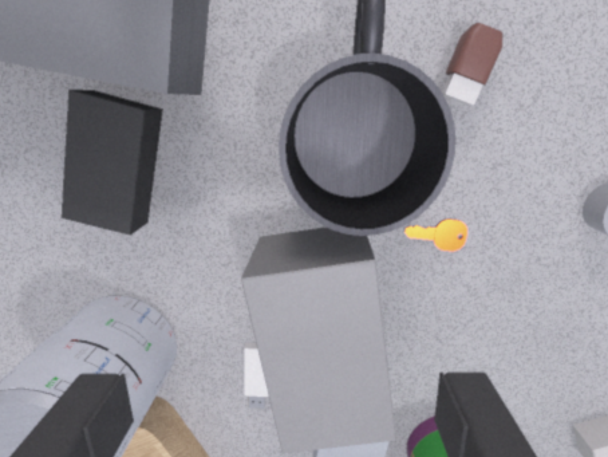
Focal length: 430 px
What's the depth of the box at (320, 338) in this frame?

22cm

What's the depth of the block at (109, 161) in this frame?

24cm

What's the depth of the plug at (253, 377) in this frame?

30cm

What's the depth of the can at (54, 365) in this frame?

22cm

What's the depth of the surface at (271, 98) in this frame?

26cm

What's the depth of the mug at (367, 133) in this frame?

26cm

